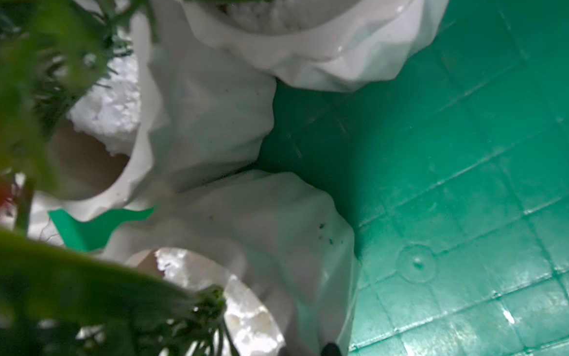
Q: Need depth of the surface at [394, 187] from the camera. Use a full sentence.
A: The surface at [394, 187] lies at roughly 15 cm from the camera.
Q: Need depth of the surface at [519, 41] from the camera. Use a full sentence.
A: The surface at [519, 41] lies at roughly 12 cm from the camera.
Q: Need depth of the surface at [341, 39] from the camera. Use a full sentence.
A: The surface at [341, 39] lies at roughly 7 cm from the camera.
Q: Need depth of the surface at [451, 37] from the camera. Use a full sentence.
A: The surface at [451, 37] lies at roughly 13 cm from the camera.
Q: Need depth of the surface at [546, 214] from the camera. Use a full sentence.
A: The surface at [546, 214] lies at roughly 13 cm from the camera.
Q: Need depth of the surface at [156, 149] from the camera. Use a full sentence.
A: The surface at [156, 149] lies at roughly 10 cm from the camera.
